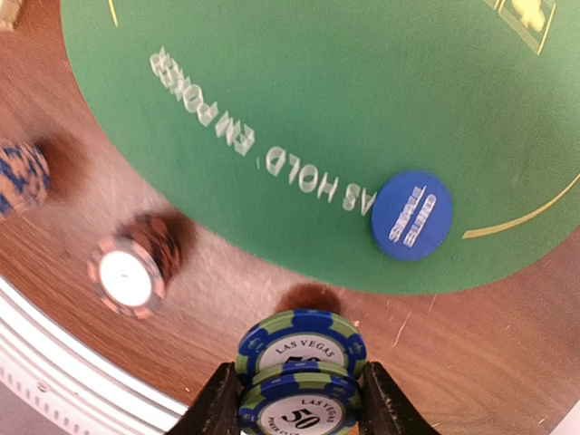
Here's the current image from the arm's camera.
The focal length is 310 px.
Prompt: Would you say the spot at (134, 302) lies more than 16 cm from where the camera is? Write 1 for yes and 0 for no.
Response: 0

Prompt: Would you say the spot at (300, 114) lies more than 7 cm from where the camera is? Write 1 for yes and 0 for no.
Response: 1

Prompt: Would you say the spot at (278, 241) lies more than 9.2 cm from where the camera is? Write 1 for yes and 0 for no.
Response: 1

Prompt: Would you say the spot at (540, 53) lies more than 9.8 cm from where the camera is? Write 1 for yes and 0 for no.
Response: 1

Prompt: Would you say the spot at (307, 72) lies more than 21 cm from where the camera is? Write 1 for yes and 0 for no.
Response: 0

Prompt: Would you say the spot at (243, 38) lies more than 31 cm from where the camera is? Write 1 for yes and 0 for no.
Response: 0

